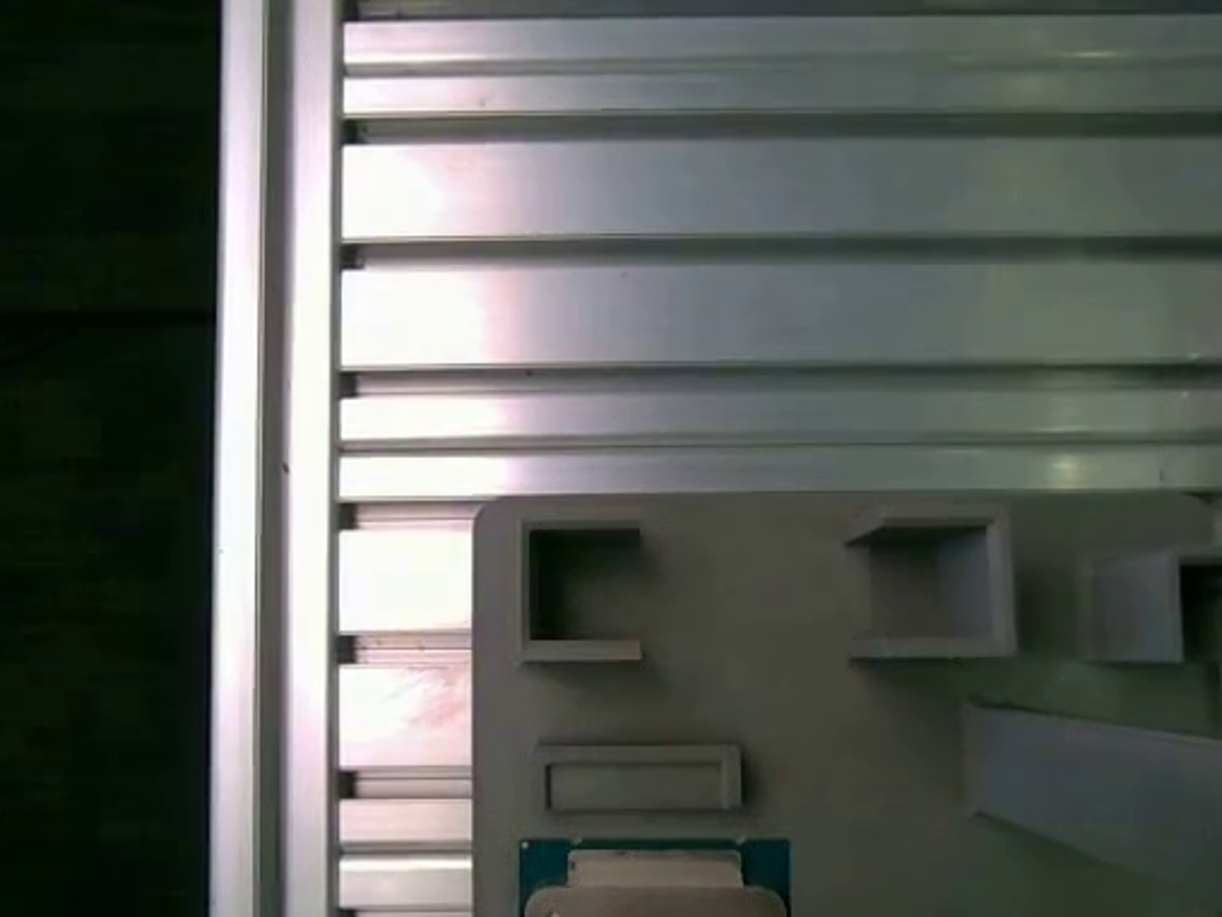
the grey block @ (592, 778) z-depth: 26 centimetres
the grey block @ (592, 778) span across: 2 centimetres
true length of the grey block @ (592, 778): 5 centimetres
